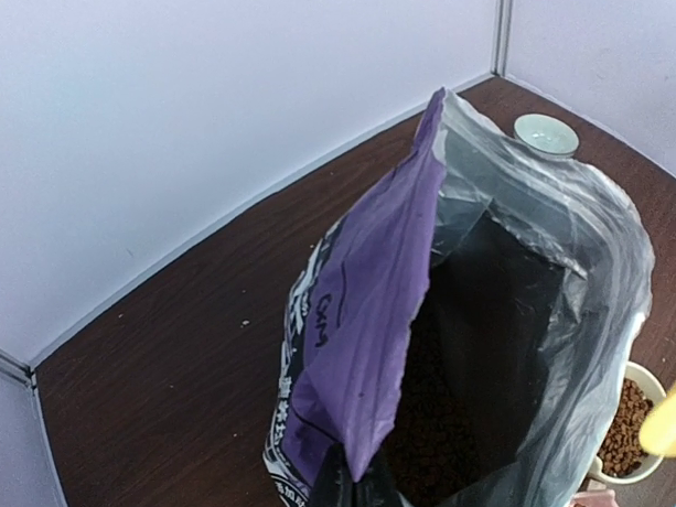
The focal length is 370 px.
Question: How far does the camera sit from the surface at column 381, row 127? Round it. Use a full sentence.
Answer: Relative to the camera, the surface at column 381, row 127 sits at a depth of 26 inches.

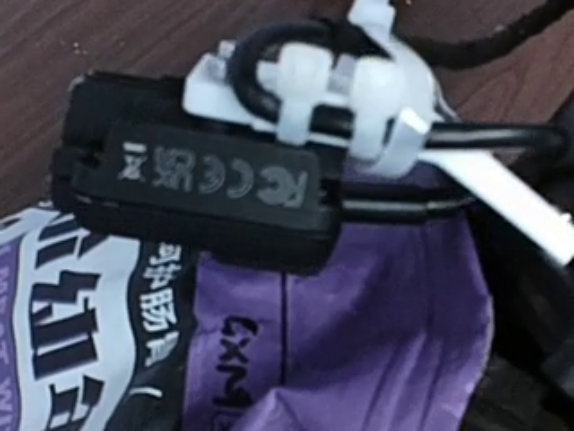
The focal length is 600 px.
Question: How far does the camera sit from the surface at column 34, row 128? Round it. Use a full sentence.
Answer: Relative to the camera, the surface at column 34, row 128 sits at a depth of 16 inches.

